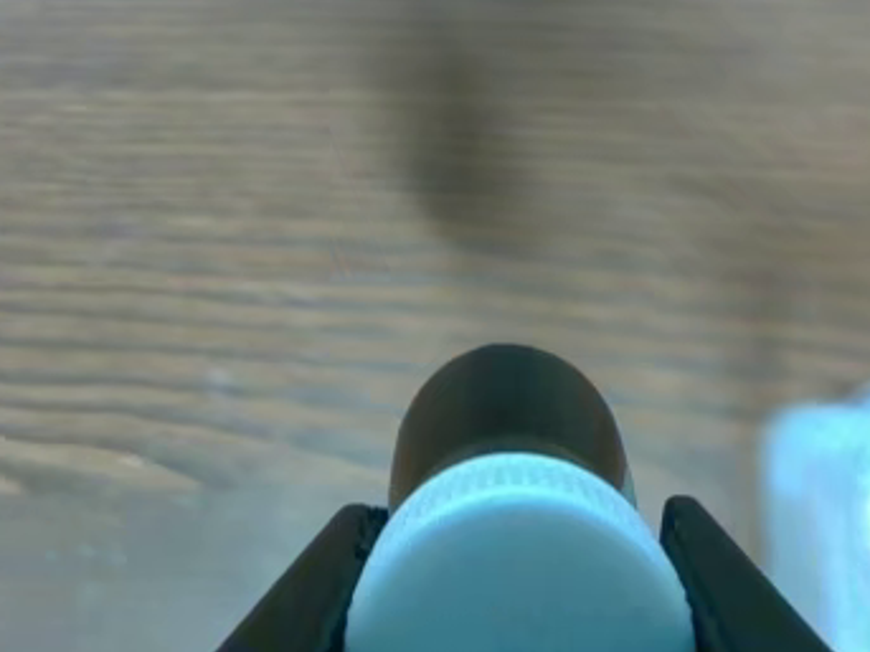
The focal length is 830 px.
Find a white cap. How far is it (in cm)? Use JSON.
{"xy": [518, 602], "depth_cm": 6.4}
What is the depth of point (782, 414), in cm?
28.6
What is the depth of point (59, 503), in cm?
27.6
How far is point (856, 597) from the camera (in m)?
0.277
